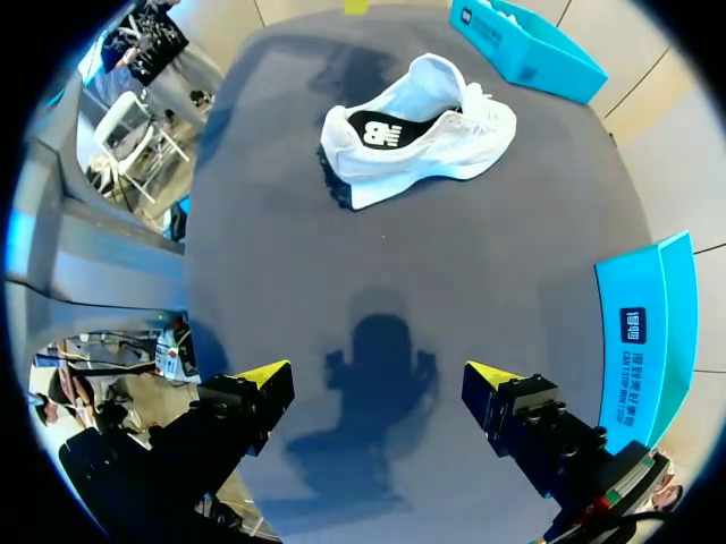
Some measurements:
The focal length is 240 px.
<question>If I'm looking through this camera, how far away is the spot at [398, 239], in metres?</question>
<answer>Depth: 0.283 m.</answer>
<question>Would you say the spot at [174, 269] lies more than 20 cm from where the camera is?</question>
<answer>Yes</answer>
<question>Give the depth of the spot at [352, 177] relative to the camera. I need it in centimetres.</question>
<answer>I'd say 23.3 cm.</answer>
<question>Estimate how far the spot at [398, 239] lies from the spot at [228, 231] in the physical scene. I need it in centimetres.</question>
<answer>Roughly 23.9 cm in a straight line.</answer>
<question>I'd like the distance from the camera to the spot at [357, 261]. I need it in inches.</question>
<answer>Maybe 11.0 in.</answer>
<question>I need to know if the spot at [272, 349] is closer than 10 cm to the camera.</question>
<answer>No</answer>
